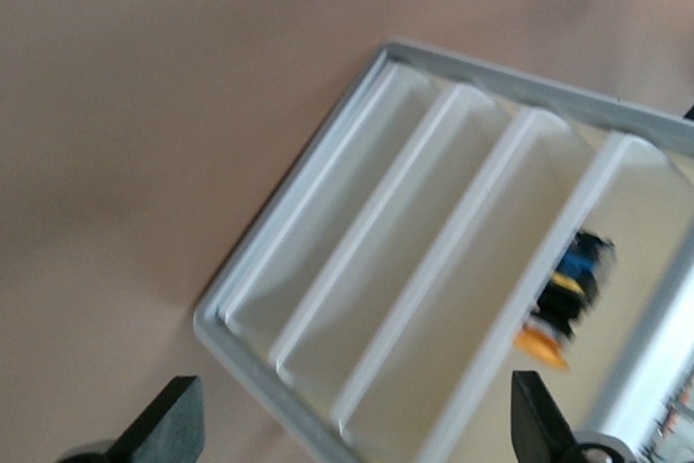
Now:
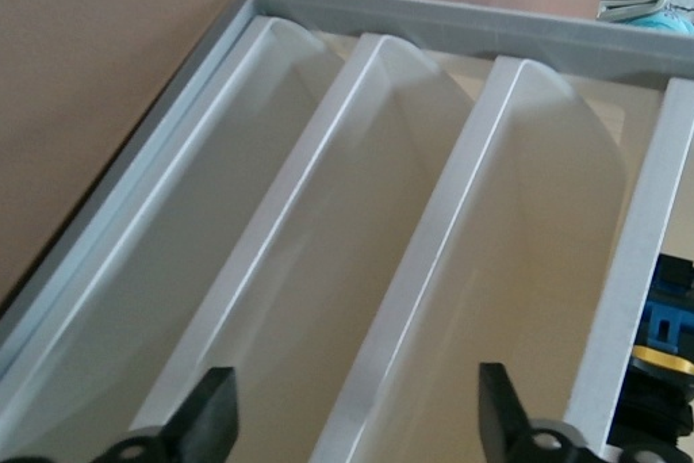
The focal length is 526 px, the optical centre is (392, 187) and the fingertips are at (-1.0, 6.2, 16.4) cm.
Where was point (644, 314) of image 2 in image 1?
[563, 258]
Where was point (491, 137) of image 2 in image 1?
[511, 155]
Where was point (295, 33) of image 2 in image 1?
[411, 73]
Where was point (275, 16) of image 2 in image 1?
[399, 61]
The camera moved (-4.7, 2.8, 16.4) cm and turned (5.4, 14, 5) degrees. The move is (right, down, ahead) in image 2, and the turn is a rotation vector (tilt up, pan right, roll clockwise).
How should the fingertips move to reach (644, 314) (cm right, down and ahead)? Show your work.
In image 1: (563, 258)
Lens distortion: small
With the camera's turn undone = (563, 258) rotated by (-5.4, -14, -5) degrees = (438, 295)
Parallax in x = 438 - 644 = -206 px
Pixels from centre = 438 - 392 = 46 px
Depth = (focal length * move right - pixels from centre * move ahead) / parallax = (526 * (-4.7) - 46 * 16.4) / (-206) = (-2472.2 - 754.4) / (-206) = -3226.6 / (-206) = 15.7 cm
Right of the camera = (x - centre x) * depth / focal length = (644 - 392) * 15.7 / 526 = 7.5 cm
Down from the camera = (y - centre y) * depth / focal length = (314 - 187) * 15.7 / 526 = 3.8 cm
From the fingertips = (right, down, depth) - fingertips = (7.5, 3.8, 15.7) - (-1.0, 6.2, 16.4) = (8.5, -2.4, -0.7) cm
Would the fingertips close on that exact spot? no
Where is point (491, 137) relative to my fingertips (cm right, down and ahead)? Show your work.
In image 1: (511, 155)
Lens distortion: small
With the camera's turn undone = (511, 155) rotated by (-5.4, -14, -5) degrees = (379, 201)
Parallax in x = 379 - 491 = -112 px
Pixels from centre = 379 - 392 = -13 px
Depth = (focal length * move right - pixels from centre * move ahead) / parallax = (526 * (-4.7) - (-13) * 16.4) / (-112) = (-2472.2 - (-213.2)) / (-112) = -2259 / (-112) = 20.2 cm
Right of the camera = (x - centre x) * depth / focal length = (491 - 392) * 20.2 / 526 = 3.8 cm
Down from the camera = (y - centre y) * depth / focal length = (137 - 187) * 20.2 / 526 = -1.9 cm
From the fingertips = (right, down, depth) - fingertips = (3.8, -1.9, 20.2) - (-1.0, 6.2, 16.4) = (4.8, -8.1, 3.8) cm
Would the fingertips close on that exact spot? no
